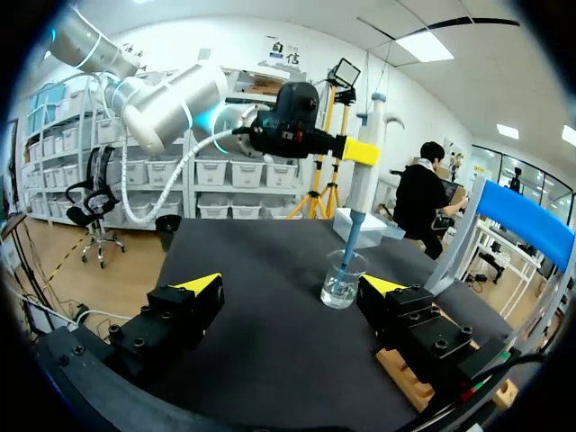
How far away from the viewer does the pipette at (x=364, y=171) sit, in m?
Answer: Approx. 0.20 m
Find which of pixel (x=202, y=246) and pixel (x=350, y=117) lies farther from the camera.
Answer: Pixel (x=350, y=117)
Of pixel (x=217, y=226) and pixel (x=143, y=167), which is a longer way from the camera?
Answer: Pixel (x=143, y=167)
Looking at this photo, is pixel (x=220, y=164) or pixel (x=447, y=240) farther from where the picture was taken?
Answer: Pixel (x=447, y=240)
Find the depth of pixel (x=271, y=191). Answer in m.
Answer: Approx. 1.77 m
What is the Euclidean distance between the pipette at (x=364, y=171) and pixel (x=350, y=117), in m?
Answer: Approx. 2.40 m
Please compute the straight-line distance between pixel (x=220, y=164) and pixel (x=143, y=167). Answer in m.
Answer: Approx. 0.74 m
